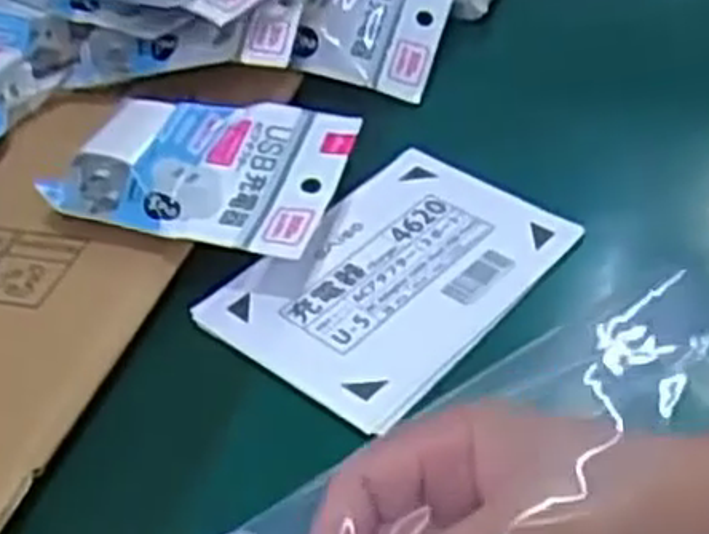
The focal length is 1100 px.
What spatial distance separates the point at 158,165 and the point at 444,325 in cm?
15.4

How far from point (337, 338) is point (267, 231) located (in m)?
0.057

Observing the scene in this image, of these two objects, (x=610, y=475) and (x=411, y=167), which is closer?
(x=610, y=475)

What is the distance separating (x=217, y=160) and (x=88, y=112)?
119mm

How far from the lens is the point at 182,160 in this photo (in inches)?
20.43

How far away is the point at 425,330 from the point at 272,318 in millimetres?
67

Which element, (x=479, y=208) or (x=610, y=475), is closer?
(x=610, y=475)

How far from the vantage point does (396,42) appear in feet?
1.952

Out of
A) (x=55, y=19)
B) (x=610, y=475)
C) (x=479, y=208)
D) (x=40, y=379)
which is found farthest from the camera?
(x=55, y=19)

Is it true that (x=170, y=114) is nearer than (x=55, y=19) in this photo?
Yes

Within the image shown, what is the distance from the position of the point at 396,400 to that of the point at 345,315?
0.054 meters

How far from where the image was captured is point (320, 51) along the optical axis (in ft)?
1.960

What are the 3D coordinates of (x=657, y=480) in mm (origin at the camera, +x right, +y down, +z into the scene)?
(86, 60, 309)

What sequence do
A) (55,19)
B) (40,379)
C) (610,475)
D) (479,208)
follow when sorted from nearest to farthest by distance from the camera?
(610,475)
(40,379)
(479,208)
(55,19)

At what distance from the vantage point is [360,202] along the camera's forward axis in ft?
1.756

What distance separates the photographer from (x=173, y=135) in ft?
1.731

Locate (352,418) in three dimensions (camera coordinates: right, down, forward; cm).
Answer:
(-0.1, 6.0, 43.6)

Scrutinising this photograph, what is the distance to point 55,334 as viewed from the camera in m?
0.476

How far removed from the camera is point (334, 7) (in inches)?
24.05

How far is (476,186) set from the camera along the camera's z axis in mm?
537

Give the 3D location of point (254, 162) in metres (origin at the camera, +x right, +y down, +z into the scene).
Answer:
(-0.047, -0.049, 0.515)

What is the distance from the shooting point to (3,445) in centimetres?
47.3

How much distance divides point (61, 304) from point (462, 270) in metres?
0.177
